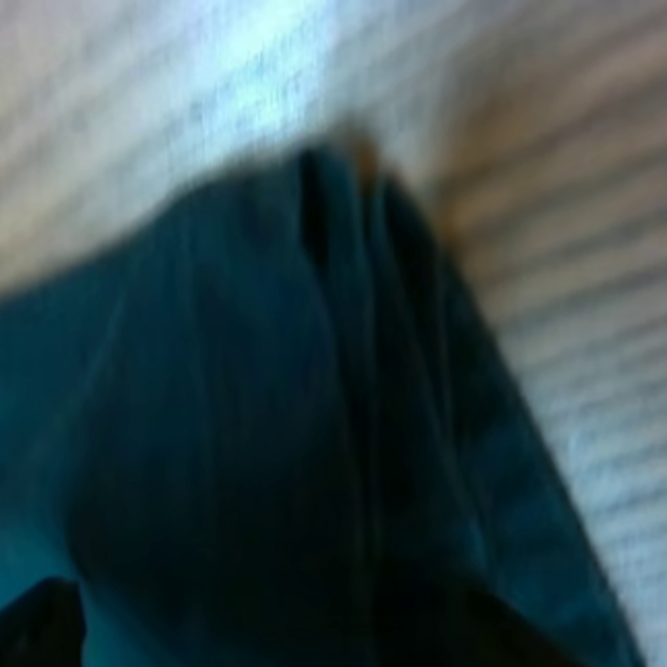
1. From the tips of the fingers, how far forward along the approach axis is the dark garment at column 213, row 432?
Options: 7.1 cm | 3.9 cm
3.9 cm
